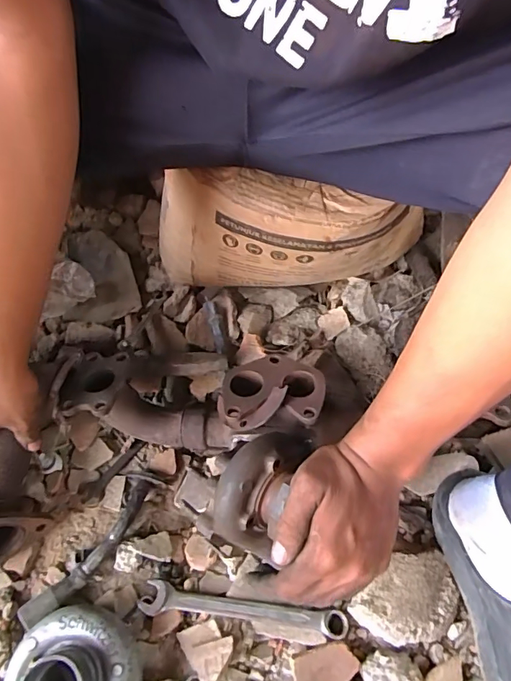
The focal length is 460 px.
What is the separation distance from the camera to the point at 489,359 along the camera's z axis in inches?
9.78

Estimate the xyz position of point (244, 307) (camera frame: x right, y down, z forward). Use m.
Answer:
(-0.015, -0.045, 0.635)

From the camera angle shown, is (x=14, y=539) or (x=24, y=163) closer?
(x=24, y=163)

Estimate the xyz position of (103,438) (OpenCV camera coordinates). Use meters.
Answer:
(-0.190, 0.123, 0.573)

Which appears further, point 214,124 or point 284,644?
point 284,644

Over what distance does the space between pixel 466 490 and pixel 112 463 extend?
1.302ft

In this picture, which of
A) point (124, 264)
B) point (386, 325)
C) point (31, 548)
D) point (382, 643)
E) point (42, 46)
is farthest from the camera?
point (124, 264)

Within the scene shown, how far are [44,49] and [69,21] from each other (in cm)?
2.8

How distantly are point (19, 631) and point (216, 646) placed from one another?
8.12 inches

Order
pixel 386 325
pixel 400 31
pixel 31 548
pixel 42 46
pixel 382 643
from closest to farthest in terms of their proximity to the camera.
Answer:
pixel 400 31, pixel 42 46, pixel 382 643, pixel 31 548, pixel 386 325

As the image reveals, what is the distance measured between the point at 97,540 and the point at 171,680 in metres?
0.161

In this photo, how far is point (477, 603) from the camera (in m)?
0.430

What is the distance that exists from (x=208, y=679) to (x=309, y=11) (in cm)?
52.6

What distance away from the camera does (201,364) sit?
555 mm

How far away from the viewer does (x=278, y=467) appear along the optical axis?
1.348ft

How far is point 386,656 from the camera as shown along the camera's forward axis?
43.0 centimetres

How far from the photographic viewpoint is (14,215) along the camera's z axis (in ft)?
1.073

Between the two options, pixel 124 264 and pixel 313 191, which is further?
pixel 124 264

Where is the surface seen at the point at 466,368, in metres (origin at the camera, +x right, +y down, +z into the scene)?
(0.119, 0.016, 0.259)

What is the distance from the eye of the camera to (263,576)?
34.8 centimetres

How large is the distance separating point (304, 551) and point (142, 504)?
258 mm

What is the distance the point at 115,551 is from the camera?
0.493 m

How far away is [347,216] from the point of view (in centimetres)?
46.7
